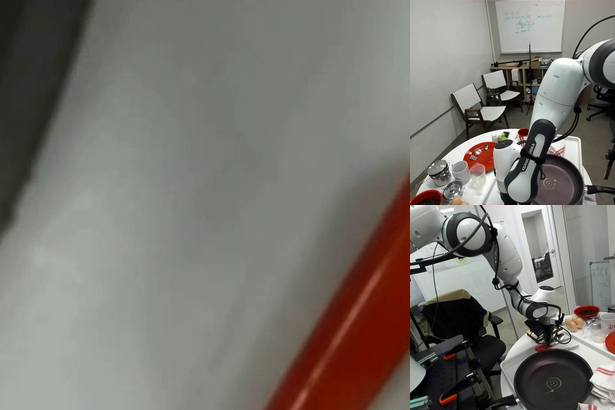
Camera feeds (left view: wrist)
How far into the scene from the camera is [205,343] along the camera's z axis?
16.9 centimetres

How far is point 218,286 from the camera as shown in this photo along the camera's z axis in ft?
0.549

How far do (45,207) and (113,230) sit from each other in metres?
0.011

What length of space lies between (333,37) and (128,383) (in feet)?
0.226

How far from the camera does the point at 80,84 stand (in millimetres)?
161

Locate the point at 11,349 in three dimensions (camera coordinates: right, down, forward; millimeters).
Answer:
(-32, 25, 168)

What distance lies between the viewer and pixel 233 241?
0.166m

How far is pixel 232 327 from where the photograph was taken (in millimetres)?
169

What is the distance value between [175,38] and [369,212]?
44 millimetres

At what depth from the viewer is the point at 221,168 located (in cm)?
16.4

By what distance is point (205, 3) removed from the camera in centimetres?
16.0

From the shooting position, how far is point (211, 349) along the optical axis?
16.9cm

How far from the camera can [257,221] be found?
0.544 feet

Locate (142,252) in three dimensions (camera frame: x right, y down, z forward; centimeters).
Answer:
(-1.0, 0.8, 16.6)

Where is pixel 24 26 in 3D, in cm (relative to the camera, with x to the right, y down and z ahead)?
(-2.1, -2.1, 12.2)

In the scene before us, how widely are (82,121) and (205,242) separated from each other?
0.092 feet
